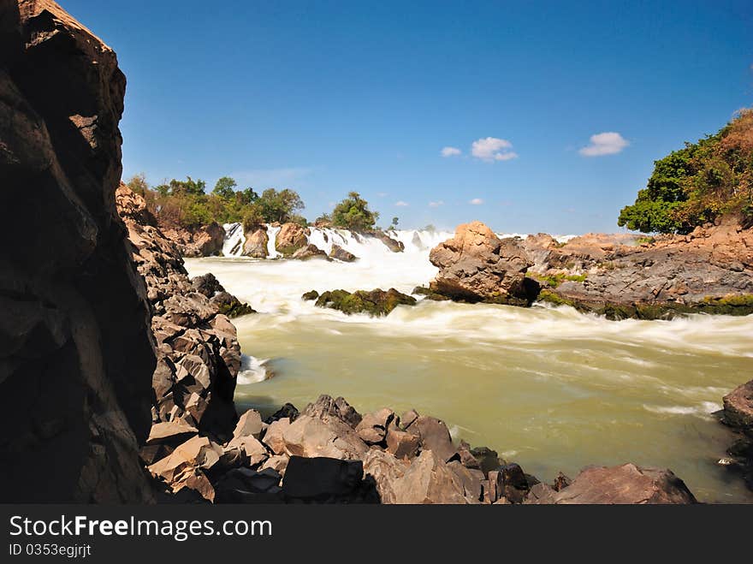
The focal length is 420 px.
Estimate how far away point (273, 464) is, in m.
4.80
